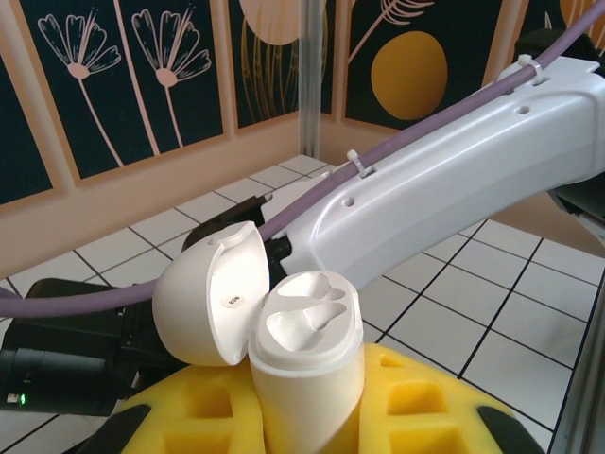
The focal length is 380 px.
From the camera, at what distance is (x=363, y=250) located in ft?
0.611

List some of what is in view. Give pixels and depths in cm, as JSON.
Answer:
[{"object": "white charging case", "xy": [306, 351], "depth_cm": 6.1}, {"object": "white link", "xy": [445, 190], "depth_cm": 18.2}]

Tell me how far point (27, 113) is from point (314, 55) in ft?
2.047

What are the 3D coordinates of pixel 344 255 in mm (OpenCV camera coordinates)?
(22, 13, 184)

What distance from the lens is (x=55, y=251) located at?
63.1 cm

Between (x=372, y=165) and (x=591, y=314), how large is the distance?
520 millimetres

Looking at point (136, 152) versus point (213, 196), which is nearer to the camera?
point (136, 152)

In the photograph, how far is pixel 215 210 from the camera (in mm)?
762

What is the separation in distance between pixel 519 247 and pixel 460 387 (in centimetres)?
69.0

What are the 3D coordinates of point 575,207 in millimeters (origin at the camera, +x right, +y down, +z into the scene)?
(195, -15, 264)

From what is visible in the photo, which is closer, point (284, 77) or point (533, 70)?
point (533, 70)

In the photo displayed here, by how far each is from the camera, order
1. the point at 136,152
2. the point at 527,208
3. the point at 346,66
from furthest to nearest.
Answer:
the point at 346,66
the point at 527,208
the point at 136,152

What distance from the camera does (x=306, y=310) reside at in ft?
0.239

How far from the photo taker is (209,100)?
0.763 metres

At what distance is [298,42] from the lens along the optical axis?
894 mm

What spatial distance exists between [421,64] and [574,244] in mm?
468

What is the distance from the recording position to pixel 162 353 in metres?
0.192

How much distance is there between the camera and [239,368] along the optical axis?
7.2 cm
